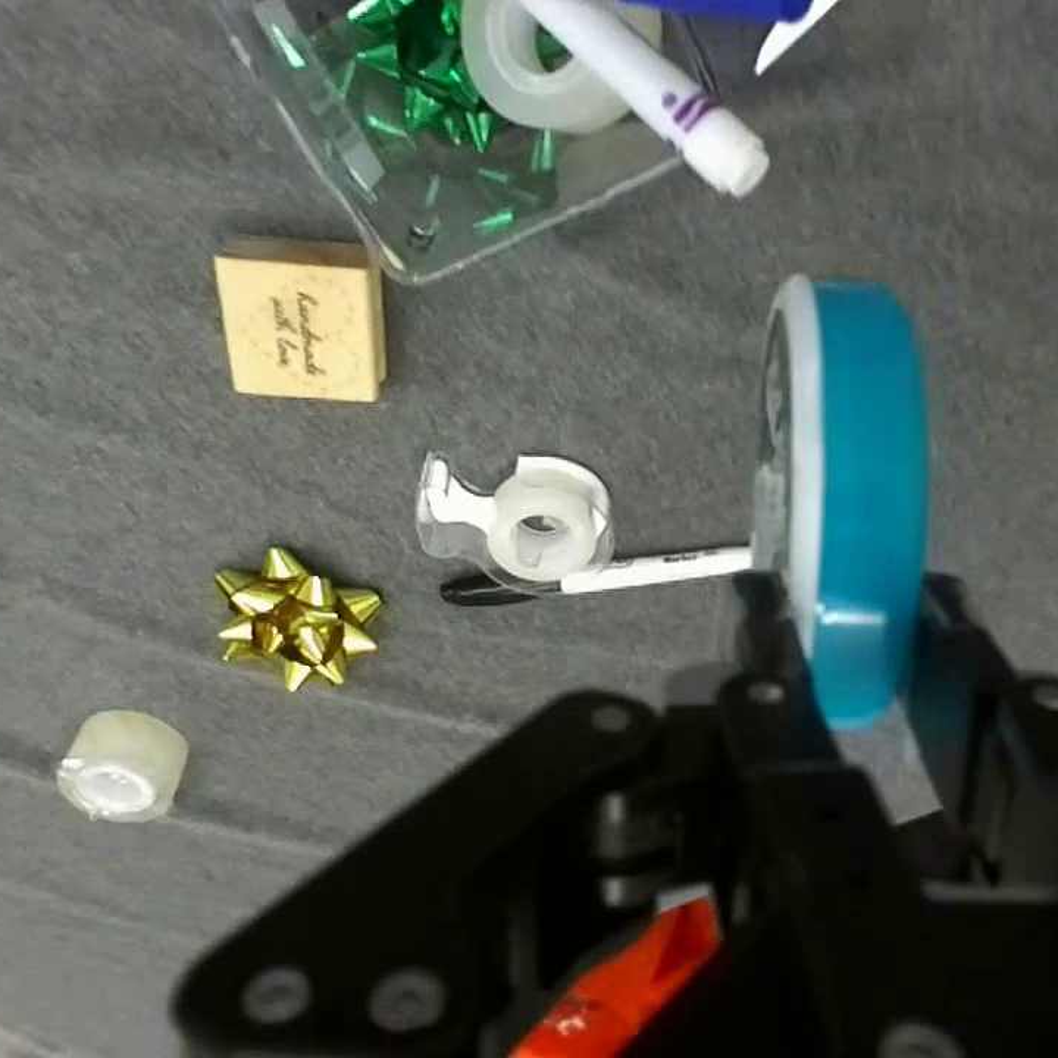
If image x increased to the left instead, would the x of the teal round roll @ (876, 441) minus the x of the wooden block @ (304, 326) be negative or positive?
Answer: negative
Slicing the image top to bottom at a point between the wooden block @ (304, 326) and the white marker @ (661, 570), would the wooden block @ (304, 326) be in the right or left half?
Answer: left
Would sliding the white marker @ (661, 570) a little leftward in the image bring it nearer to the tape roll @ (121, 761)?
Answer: yes
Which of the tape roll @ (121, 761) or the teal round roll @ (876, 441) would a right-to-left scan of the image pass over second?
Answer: the tape roll
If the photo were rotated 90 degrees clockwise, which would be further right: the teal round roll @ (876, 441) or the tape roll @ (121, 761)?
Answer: the teal round roll
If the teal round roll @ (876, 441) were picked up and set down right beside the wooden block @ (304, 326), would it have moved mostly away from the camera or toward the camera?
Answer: away from the camera
